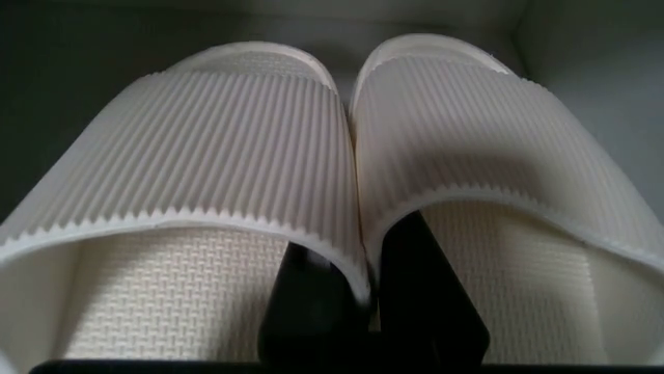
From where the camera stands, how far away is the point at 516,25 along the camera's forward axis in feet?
0.822

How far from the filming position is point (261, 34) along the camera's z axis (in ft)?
0.876

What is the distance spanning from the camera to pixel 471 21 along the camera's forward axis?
256 mm

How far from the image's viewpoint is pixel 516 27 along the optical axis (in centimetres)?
25.1

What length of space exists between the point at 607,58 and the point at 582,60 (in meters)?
0.018

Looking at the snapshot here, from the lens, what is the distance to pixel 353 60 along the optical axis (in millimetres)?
252

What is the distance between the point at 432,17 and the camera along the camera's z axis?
261 millimetres

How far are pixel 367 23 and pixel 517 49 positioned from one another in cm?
11.6

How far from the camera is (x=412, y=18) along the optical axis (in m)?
0.265

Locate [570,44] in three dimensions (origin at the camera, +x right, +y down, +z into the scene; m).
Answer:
(0.138, -0.080, 0.189)

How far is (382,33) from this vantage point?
0.267 metres

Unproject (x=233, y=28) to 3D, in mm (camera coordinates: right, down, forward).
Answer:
(-76, -124, 268)
